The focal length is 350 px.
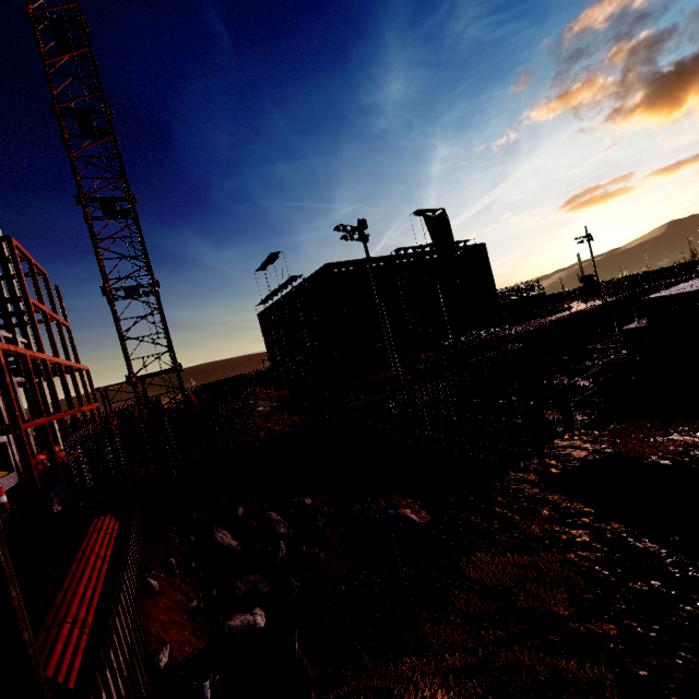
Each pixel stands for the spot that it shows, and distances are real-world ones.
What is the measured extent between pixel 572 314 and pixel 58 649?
50414 mm

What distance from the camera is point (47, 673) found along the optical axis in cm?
467

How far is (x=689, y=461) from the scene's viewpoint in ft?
22.6

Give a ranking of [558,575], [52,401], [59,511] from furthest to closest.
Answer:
[52,401] > [59,511] > [558,575]

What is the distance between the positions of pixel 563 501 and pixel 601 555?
1.57m

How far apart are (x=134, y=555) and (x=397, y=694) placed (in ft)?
34.5

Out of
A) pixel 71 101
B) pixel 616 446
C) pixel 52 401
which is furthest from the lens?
pixel 52 401

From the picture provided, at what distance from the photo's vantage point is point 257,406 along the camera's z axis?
32.3 metres

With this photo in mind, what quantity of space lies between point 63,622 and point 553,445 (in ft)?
35.3

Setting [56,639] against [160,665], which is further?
[160,665]

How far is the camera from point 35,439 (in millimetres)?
41781

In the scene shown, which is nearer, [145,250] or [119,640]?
[119,640]

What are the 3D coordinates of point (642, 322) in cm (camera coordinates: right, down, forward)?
(889, -81, 1059)

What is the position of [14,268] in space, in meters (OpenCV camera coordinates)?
(-21.82, -5.30, 22.78)

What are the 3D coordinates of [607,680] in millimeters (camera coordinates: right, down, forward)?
(2631, 3377, 3561)

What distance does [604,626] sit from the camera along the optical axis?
13.5 ft

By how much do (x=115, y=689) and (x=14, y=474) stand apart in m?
26.4

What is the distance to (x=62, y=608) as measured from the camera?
6098mm

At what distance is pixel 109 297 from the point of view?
1902cm

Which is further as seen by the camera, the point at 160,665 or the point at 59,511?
the point at 59,511

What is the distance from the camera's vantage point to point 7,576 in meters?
3.58

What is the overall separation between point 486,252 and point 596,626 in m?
47.7

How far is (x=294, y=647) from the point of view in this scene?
3775mm
